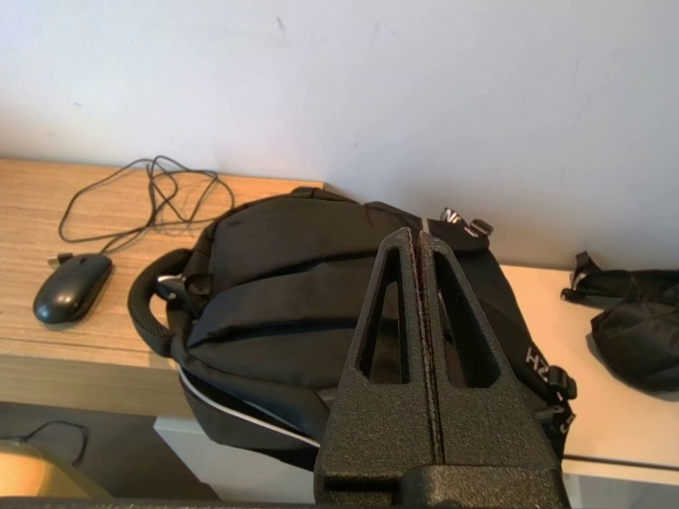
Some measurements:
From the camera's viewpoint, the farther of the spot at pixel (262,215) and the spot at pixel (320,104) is the spot at pixel (320,104).
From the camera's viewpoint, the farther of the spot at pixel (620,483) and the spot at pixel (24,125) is the spot at pixel (24,125).
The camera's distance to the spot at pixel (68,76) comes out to 755 millimeters.
